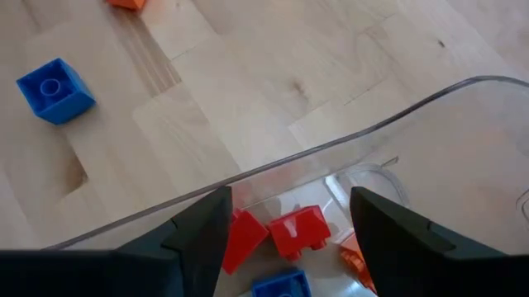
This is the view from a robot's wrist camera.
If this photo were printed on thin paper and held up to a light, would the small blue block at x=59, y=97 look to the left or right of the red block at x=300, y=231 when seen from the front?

Left.

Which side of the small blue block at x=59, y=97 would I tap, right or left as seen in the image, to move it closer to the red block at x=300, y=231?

Left.

